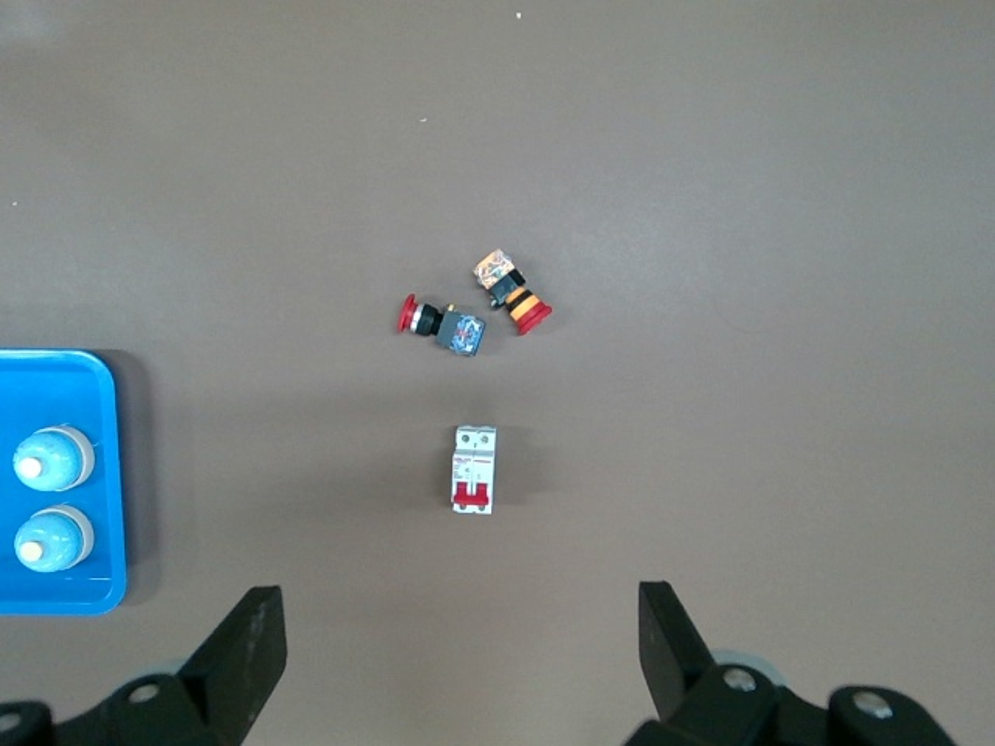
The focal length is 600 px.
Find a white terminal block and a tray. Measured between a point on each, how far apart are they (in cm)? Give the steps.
White terminal block: pixel (471, 493), depth ≈ 52.9 cm
Tray: pixel (50, 387), depth ≈ 59.1 cm
Difference across the image ≈ 43.1 cm
Depth difference = 59.1 - 52.9 = 6.2 cm
Straight-line distance = √(difference across the image² + depth difference²) = √(43.1² + 6.2²) = 43.5 cm
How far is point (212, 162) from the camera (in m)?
0.568
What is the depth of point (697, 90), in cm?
54.9
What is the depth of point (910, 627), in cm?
59.8
